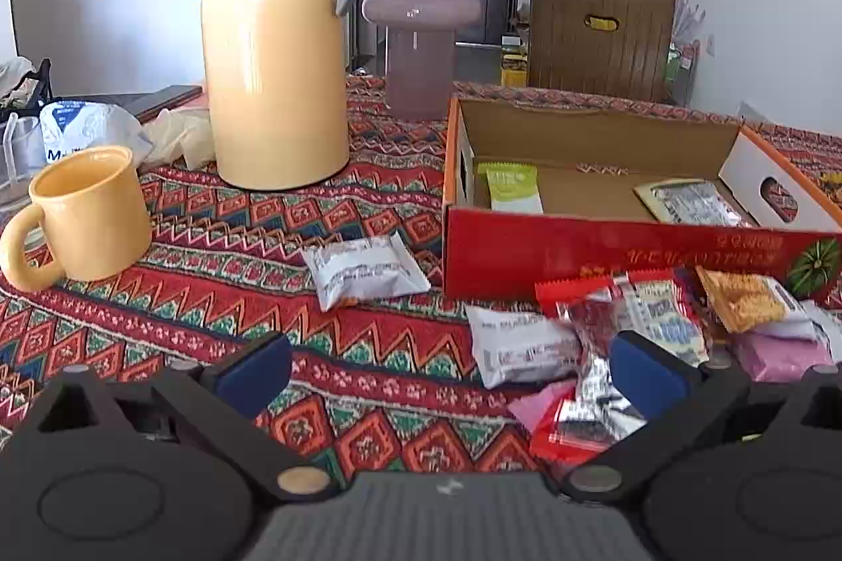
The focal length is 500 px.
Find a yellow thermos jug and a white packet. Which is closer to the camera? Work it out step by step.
Yellow thermos jug: at (274, 0), depth ≈ 36.9 cm
White packet: at (370, 268), depth ≈ 31.2 cm
Comparison: 31.2 < 36.9
Answer: white packet
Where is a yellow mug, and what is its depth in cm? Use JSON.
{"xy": [89, 205], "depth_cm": 28.8}
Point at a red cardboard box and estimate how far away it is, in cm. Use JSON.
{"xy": [593, 226], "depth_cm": 29.1}
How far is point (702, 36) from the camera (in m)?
1.886
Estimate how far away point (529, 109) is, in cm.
48.6
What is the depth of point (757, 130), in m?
0.714
